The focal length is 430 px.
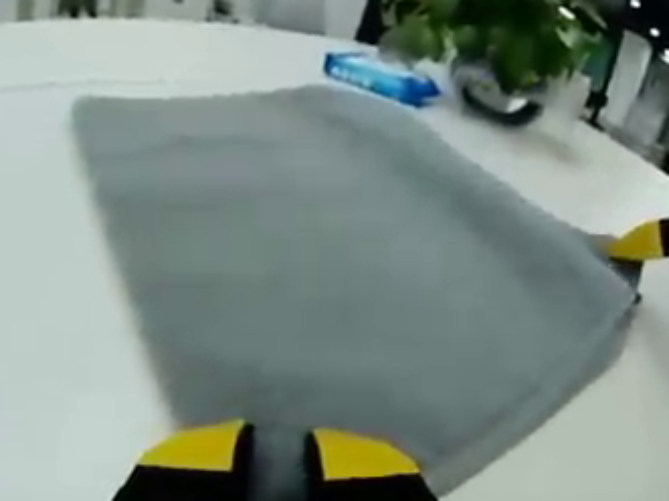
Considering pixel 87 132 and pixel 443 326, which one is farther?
pixel 87 132

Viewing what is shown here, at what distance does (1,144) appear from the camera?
0.724 ft

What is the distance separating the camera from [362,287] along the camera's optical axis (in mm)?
188

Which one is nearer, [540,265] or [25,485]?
[25,485]

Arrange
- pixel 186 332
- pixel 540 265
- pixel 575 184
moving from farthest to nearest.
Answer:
pixel 575 184 > pixel 540 265 > pixel 186 332

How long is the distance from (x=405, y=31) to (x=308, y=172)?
19.43 inches

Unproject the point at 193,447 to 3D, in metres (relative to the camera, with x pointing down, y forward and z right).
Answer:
(0.048, 0.091, -0.033)

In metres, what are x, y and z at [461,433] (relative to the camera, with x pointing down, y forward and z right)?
(0.064, 0.138, 0.047)

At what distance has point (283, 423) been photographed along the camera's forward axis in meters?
0.12

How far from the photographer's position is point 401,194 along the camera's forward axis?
0.28 m

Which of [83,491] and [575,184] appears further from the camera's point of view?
[575,184]

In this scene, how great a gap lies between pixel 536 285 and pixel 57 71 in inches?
19.58

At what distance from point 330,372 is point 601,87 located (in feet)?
6.69

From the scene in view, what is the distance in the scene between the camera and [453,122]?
57.3 cm

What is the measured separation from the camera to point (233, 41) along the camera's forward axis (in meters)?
0.72

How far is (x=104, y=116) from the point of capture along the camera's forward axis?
282 millimetres

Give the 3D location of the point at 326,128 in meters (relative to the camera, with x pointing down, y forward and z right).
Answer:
(-0.103, 0.353, -0.005)

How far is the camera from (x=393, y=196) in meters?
0.27

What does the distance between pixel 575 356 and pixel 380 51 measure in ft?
2.88

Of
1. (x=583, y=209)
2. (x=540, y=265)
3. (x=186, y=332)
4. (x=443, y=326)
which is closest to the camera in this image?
(x=186, y=332)

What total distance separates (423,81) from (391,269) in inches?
18.92

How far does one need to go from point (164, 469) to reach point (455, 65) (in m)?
0.70

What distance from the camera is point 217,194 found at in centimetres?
22.2
